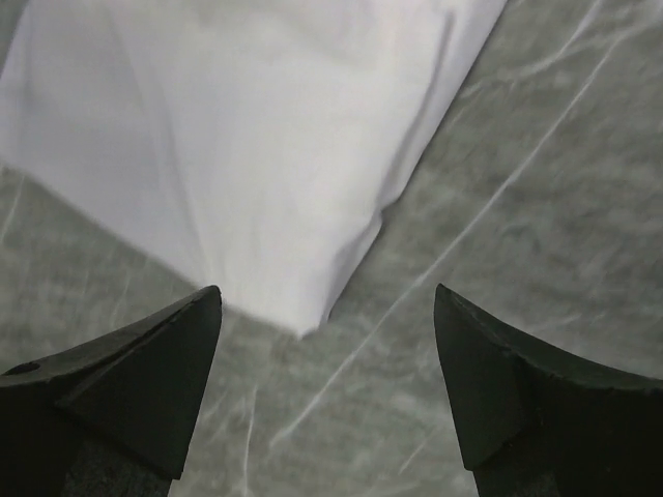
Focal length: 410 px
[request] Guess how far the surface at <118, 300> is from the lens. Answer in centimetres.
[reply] 29.3 centimetres
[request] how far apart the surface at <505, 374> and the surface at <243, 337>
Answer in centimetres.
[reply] 22.4 centimetres
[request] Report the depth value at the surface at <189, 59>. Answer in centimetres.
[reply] 24.9 centimetres
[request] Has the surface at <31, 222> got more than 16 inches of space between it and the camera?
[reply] No
